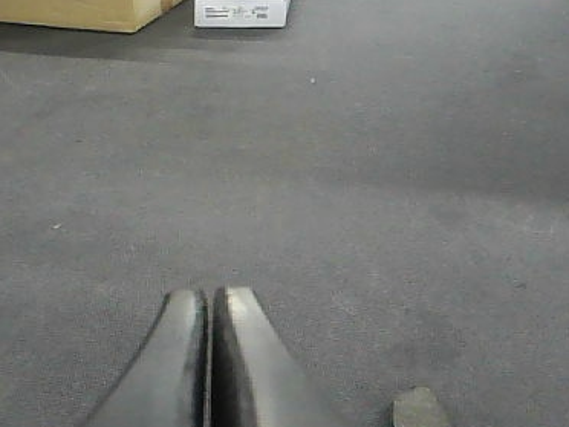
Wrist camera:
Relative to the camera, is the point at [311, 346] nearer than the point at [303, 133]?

Yes.

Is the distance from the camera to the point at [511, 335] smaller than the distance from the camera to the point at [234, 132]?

Yes.

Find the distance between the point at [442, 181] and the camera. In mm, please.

718 mm.

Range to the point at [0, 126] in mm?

818 mm.

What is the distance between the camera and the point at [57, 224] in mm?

641 mm.

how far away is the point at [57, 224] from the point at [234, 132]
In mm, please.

240 mm.

